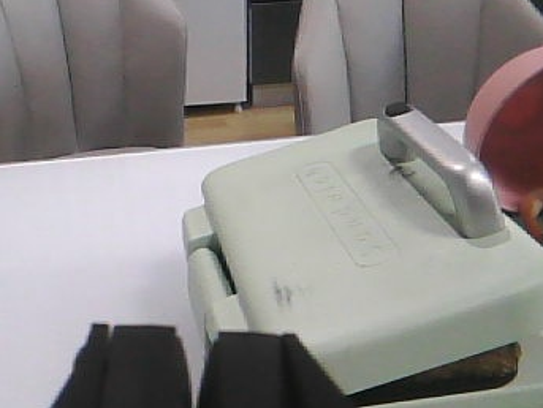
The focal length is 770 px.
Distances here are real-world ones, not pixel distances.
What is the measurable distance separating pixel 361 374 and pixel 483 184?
0.415 ft

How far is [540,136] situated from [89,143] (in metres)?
1.340

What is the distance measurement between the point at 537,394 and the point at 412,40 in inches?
44.09

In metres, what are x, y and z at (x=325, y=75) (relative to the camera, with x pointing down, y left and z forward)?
(-0.227, -0.094, 1.381)

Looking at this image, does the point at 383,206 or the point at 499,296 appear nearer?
the point at 499,296

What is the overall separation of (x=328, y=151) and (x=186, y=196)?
0.887 ft

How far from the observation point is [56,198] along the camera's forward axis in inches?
32.04

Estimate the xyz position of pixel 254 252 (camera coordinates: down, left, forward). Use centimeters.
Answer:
(3.0, 1.1, 48.9)

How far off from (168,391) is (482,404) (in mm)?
370

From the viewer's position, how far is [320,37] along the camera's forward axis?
137.9 centimetres

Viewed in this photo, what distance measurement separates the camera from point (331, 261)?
1.509ft

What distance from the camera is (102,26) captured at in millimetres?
1710

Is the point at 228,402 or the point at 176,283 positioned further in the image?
the point at 176,283

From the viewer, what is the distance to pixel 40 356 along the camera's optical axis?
1.834ft

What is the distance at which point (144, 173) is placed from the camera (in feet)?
2.895

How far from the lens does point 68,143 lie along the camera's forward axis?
5.780 ft

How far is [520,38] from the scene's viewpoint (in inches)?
55.58

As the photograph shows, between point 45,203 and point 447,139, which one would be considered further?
point 45,203

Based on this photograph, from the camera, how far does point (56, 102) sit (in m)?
1.714

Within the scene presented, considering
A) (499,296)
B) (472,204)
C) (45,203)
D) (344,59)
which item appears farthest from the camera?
(344,59)

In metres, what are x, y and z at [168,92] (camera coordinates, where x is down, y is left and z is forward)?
(-0.251, 0.231, 1.728)

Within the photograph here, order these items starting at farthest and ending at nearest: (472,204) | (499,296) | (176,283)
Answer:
1. (176,283)
2. (472,204)
3. (499,296)

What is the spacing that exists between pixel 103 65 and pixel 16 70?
200mm
